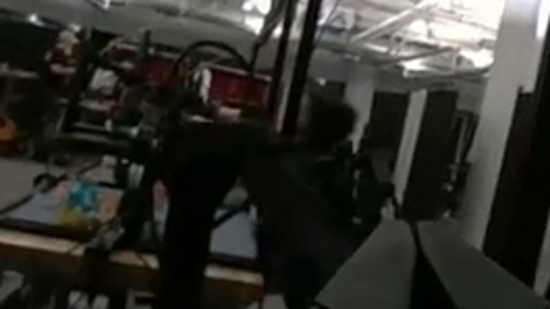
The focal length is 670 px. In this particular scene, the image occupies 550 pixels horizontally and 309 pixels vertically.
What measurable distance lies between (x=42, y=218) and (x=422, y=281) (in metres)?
2.00

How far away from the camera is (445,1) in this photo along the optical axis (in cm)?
535.5

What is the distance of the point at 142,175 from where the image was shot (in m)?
1.84

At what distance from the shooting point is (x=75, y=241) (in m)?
1.81

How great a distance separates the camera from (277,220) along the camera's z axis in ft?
1.92

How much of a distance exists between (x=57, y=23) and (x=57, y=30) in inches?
2.23

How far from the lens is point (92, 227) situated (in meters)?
1.94

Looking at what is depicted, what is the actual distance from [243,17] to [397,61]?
1335mm

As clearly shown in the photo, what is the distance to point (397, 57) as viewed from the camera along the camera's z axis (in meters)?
5.58

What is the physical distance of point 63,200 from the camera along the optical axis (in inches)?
85.91

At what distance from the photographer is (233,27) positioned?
566.0 cm

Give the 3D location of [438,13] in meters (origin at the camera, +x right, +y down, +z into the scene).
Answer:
(1.353, -1.163, 5.397)

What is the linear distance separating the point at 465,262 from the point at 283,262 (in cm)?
47.6

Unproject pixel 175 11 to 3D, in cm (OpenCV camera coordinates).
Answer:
(-80.4, -118.3, 565.3)

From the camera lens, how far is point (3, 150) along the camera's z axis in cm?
560.6

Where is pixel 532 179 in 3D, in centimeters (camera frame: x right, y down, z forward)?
(27.6, 2.7, 69.3)
